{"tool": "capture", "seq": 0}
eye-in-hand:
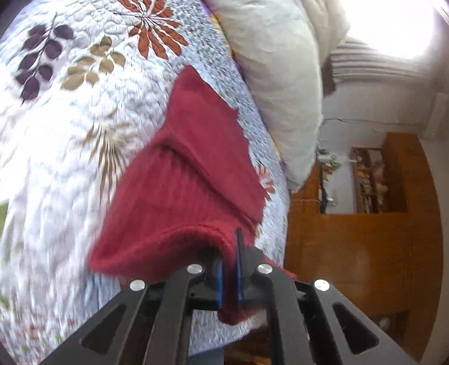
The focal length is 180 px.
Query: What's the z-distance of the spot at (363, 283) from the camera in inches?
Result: 50.3 inches
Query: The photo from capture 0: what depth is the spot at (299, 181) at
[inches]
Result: 41.8 inches
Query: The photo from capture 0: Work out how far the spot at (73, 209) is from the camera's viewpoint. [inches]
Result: 4.0 inches
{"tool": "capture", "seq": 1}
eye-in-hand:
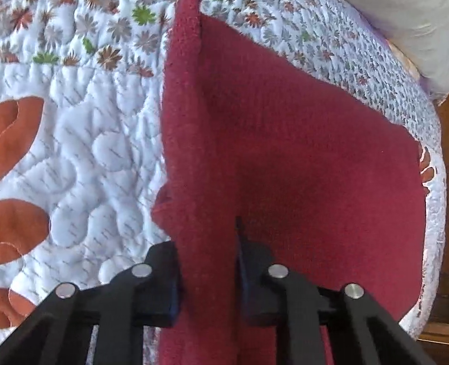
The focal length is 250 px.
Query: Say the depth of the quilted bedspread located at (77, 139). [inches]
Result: 3.9 inches
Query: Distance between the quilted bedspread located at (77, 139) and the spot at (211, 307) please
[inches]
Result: 3.6 inches
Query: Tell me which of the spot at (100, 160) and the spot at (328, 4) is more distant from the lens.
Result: The spot at (328, 4)
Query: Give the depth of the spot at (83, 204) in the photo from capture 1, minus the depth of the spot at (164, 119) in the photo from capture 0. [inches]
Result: -4.5 inches
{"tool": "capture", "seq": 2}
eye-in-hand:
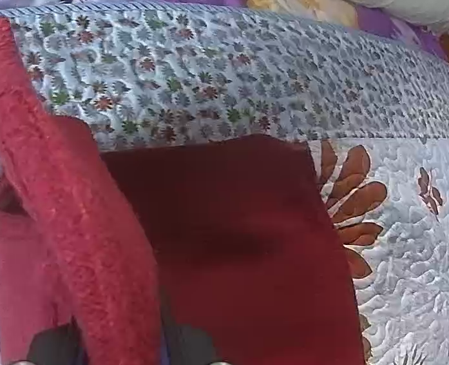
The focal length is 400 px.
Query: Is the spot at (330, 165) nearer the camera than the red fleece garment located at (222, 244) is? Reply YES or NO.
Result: NO
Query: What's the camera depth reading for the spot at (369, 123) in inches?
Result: 18.3 inches
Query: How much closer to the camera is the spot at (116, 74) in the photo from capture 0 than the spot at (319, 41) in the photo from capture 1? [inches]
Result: 2.9 inches
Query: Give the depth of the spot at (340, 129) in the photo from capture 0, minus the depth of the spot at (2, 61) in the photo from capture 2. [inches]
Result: 80.3 inches
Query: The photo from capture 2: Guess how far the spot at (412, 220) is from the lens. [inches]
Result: 17.0 inches
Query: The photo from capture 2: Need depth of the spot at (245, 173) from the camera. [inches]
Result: 14.2 inches
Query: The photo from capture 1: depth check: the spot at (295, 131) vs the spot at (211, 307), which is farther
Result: The spot at (295, 131)
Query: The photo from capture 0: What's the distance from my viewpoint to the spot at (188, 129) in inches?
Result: 10.2 inches
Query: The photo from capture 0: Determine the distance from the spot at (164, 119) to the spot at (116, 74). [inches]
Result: 3.5 inches
